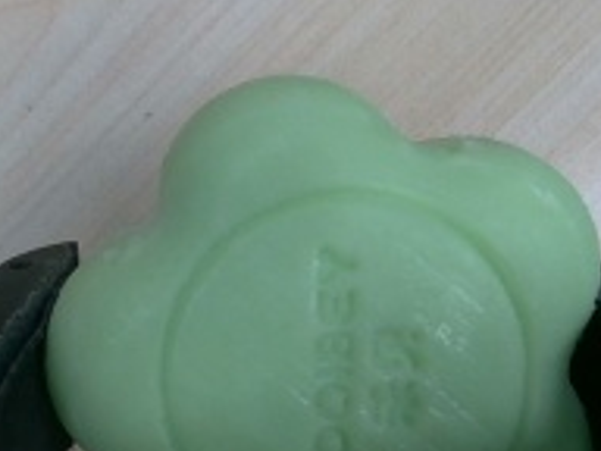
range to the spot at (x=286, y=424): 7.2 cm.
closer to viewer the spot at (x=120, y=151) vs the green flower-shaped soap at (x=327, y=374): The green flower-shaped soap at (x=327, y=374).
more distant: the spot at (x=48, y=29) or the spot at (x=255, y=192): The spot at (x=48, y=29).
distance camera to the spot at (x=389, y=61): 15.2 cm.
spatial distance the spot at (x=389, y=61) to the green flower-shaped soap at (x=327, y=374): 9.7 cm.
depth at the spot at (x=239, y=427): 7.1 cm.
